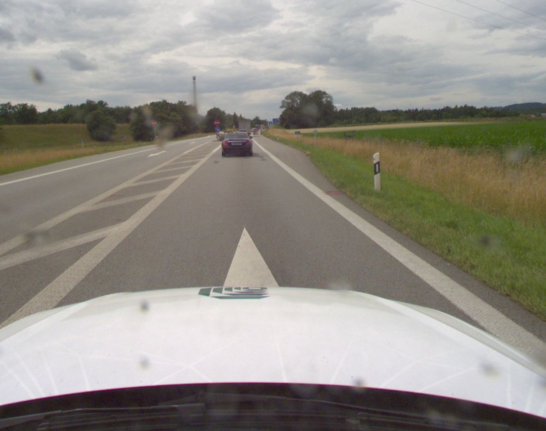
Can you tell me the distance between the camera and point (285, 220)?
710 centimetres

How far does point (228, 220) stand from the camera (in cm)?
714

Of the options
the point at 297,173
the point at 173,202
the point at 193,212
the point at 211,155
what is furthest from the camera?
the point at 211,155

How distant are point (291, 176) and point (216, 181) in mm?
2523

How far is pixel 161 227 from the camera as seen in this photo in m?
6.72

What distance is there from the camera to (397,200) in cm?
800

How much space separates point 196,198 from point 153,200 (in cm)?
96

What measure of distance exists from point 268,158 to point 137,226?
52.0ft

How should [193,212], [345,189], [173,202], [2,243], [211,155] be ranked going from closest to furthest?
[2,243] → [193,212] → [173,202] → [345,189] → [211,155]

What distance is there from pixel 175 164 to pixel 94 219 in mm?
12036

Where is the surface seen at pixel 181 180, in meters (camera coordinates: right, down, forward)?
(-2.87, -1.05, 12.85)

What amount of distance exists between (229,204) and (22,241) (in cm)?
392

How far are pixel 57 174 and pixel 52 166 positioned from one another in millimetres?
4348

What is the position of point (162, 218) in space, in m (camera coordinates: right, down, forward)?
(-1.96, 0.05, 7.33)

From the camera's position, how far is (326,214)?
7700 mm

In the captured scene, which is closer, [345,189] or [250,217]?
[250,217]

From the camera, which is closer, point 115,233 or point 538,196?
point 115,233

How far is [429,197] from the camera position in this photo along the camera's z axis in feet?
32.4

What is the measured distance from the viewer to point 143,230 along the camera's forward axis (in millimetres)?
6422

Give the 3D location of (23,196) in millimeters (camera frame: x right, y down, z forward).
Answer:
(-6123, -418, 9831)

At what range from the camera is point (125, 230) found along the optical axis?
6339 millimetres

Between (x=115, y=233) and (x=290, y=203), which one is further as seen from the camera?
(x=290, y=203)

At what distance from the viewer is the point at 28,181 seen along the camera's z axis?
13069 millimetres
